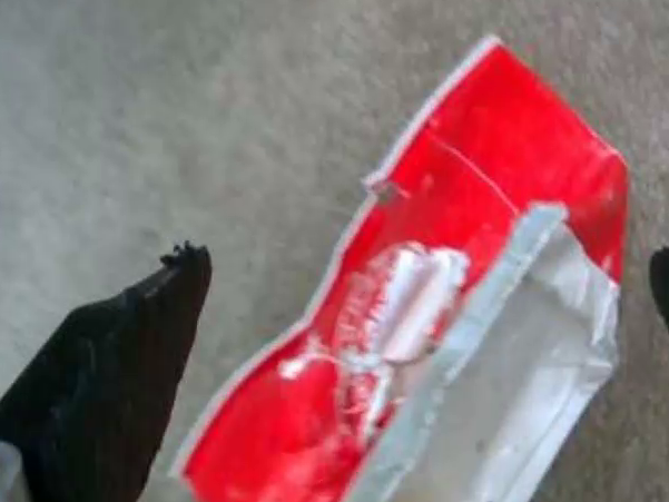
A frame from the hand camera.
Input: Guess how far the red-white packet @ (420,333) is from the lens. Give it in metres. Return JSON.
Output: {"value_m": 0.162}
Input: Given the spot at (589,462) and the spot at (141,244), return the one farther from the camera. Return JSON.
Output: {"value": "spot at (141,244)"}
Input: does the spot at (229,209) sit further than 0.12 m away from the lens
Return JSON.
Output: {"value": true}
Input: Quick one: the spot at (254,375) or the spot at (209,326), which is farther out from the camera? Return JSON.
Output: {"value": "spot at (209,326)"}
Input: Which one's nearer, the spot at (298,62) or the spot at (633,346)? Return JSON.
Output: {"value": "spot at (633,346)"}
